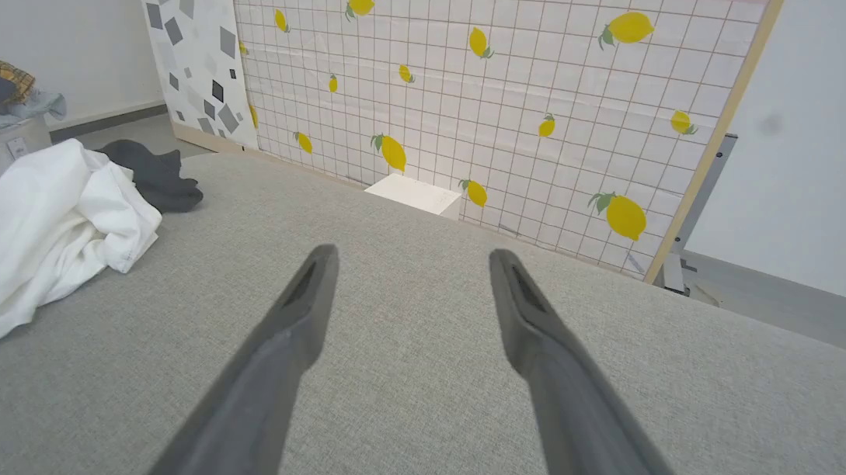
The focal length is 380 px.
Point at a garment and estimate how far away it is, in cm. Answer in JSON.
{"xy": [40, 239], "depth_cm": 30.6}
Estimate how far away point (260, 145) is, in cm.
135.9
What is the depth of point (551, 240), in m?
0.919
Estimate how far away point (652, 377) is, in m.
0.271
